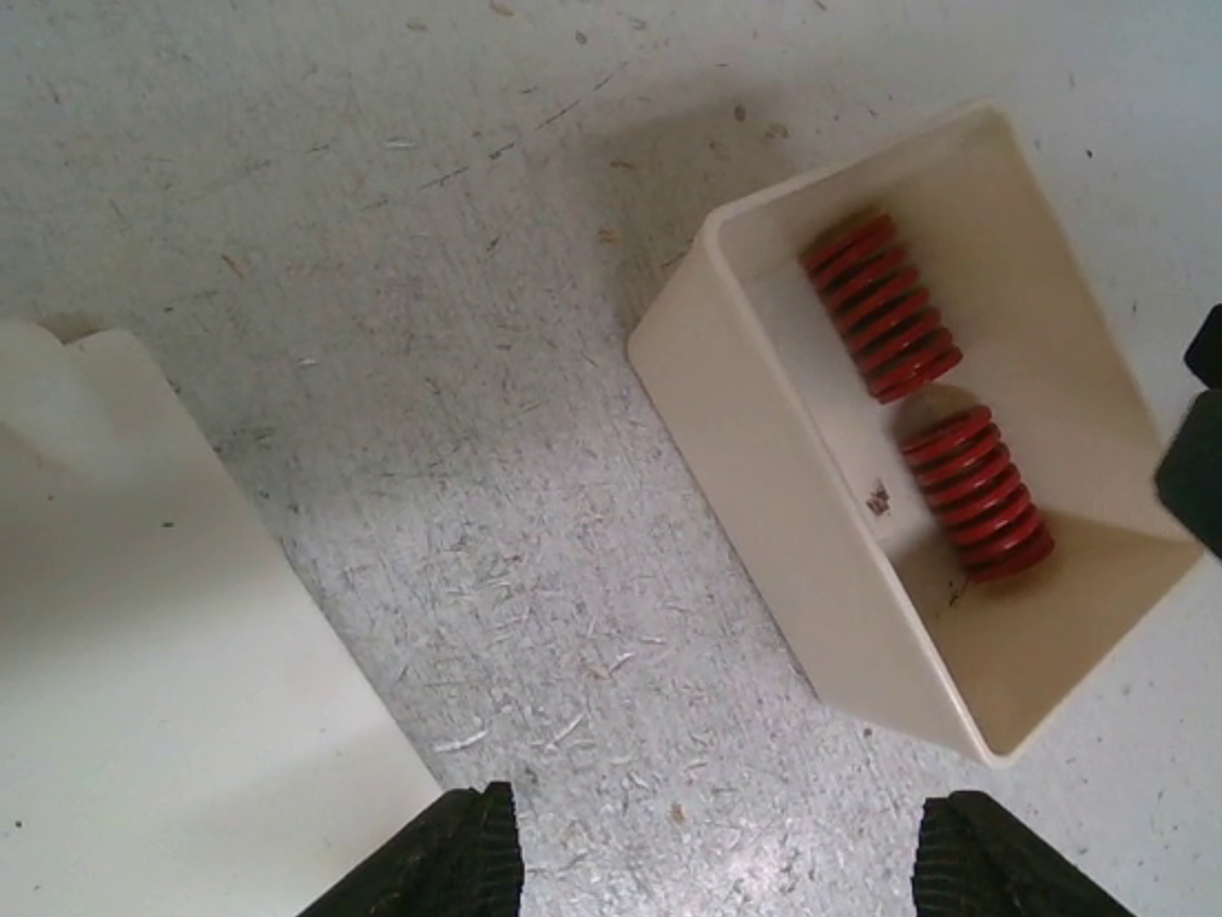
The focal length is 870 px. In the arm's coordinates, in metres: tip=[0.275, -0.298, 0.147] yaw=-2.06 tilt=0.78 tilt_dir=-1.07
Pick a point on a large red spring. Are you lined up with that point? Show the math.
Large red spring: at (864, 277)
Going straight down, the gripper lands at: (471, 763)
Offset right in the picture ~ 0.103 m
Offset up in the picture ~ 0.141 m
Picture right, in the arm's axes = (cos(yaw), sin(yaw)) = (cos(-2.06), sin(-2.06)) = (-0.470, -0.883)
Picture up, in the arm's axes = (-sin(yaw), cos(yaw)) = (0.883, -0.470)
Move = offset right * picture right + offset up * picture up = 0.103 * (-0.470, -0.883) + 0.141 * (0.883, -0.470) = (0.076, -0.157) m
Target = tip + move = (0.275, -0.298) + (0.076, -0.157) = (0.351, -0.455) m
Length of the move = sqrt(0.076**2 + (-0.157)**2) = 0.174 m
Lined up (within 0.02 m)? 0.174 >= 0.02, so no
